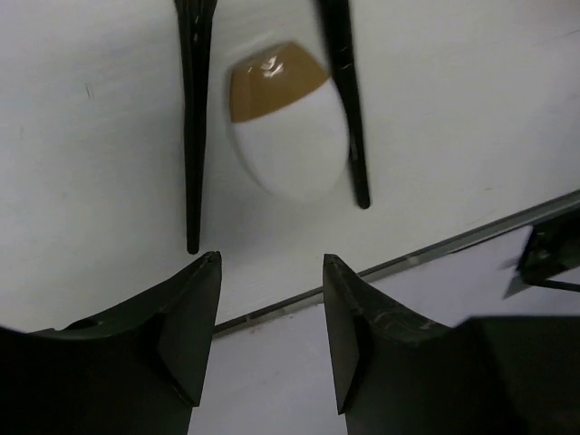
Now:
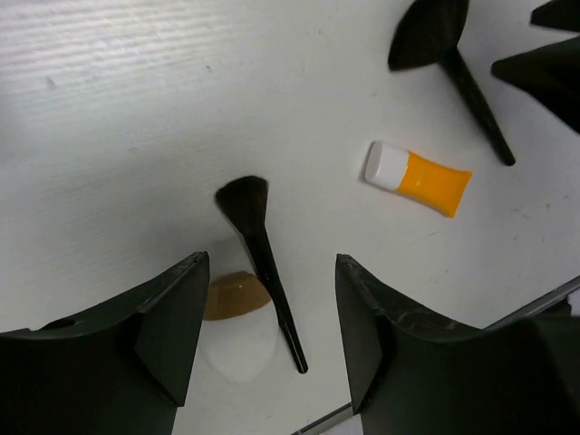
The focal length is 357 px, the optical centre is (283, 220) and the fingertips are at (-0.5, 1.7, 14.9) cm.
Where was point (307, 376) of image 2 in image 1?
[367, 214]
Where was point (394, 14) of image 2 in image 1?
out of view
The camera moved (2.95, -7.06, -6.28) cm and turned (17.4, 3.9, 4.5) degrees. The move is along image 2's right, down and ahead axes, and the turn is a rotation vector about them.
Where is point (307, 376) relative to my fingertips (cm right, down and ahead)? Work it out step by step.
In image 1: (367, 214)
Lens distortion: small
Corrected for the turn = (367, 214) rotated by (-17.4, -3.9, -4.5) degrees = (348, 319)
Parallax in y = 319 - 376 = -57 px
Pixels from centre = 319 - 220 = 99 px
Depth = (focal length * move down - pixels from centre * move ahead) / parallax = (357 * (-7.06) - 99 * (-6.28)) / (-57) = (-2520.42 - (-621.72)) / (-57) = -1898.7 / (-57) = 33.3 cm
Right of the camera = (x - centre x) * depth / focal length = (307 - 283) * 33.3 / 357 = 2.2 cm
Down from the camera = (y - centre y) * depth / focal length = (376 - 220) * 33.3 / 357 = 14.6 cm
Offset = (right, down, depth) - fingertips = (2.2, 14.6, 33.3) - (-0.5, 1.7, 14.9) = (2.7, 12.9, 18.4) cm
Would the fingertips close on that exact spot? no
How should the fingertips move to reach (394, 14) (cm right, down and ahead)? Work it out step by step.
In image 1: out of view, so can't triangulate
Estimated depth ≈ 26.3 cm
Right of the camera ≈ 8.3 cm
Down from the camera ≈ -15.4 cm
Offset = (right, down, depth) - fingertips = (8.3, -15.4, 26.3) - (-0.5, 1.7, 14.9) = (8.8, -17.1, 11.4) cm
Would the fingertips close on that exact spot? no
